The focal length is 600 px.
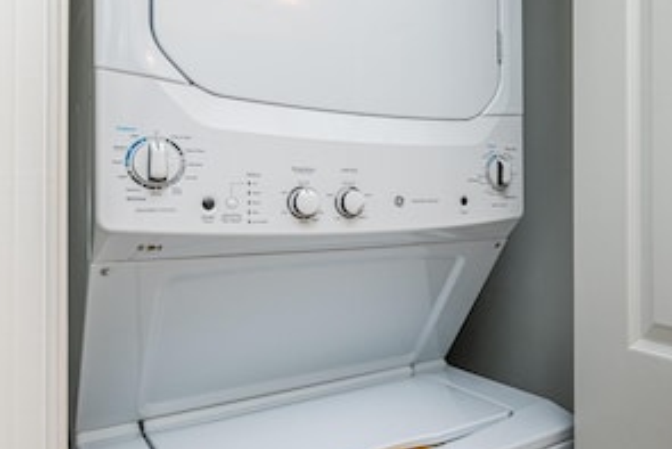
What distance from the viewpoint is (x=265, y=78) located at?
3.17 ft

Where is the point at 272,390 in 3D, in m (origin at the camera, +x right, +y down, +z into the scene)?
(-0.11, 0.33, 1.25)

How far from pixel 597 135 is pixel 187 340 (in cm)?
79

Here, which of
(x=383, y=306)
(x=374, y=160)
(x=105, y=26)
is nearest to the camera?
(x=105, y=26)

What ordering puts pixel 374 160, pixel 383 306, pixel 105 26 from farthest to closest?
pixel 383 306
pixel 374 160
pixel 105 26

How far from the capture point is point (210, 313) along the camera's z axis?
43.1 inches

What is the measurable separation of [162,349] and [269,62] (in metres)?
0.51

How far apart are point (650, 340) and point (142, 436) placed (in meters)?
0.89

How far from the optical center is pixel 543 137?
1.38 m

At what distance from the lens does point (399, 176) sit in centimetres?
106

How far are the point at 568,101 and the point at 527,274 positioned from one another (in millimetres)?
432

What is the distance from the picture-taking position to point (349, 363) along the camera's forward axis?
1312 mm

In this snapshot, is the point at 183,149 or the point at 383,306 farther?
the point at 383,306

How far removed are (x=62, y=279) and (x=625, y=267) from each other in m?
0.81

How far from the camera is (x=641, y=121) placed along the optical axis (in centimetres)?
92

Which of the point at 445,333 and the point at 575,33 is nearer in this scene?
the point at 575,33

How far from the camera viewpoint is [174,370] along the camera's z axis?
1.14 meters

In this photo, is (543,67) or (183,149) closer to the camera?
(183,149)

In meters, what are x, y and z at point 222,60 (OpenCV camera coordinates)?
(-0.15, -0.24, 0.94)

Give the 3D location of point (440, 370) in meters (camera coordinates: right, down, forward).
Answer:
(0.26, 0.35, 1.44)

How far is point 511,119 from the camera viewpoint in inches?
46.8

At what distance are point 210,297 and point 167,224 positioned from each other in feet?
0.69

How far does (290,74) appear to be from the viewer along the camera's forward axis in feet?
3.23
